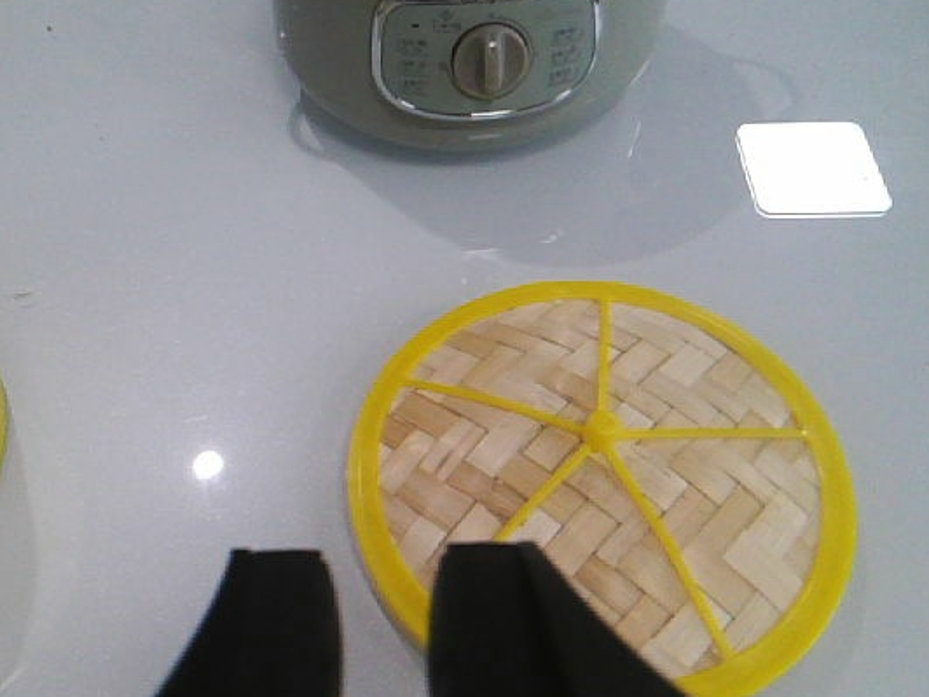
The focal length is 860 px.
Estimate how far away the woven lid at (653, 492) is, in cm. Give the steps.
True size ≈ 21.8 cm
Edges: (358, 426), (854, 537)
Size in the image = √((854 − 358)² + (537 − 426)²) = 508 px
Distance = focal length × true size / size in the image = 860 × 21.8 / 508 = 36.9 cm
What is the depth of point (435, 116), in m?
0.483
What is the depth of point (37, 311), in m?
0.484
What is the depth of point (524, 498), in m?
0.365
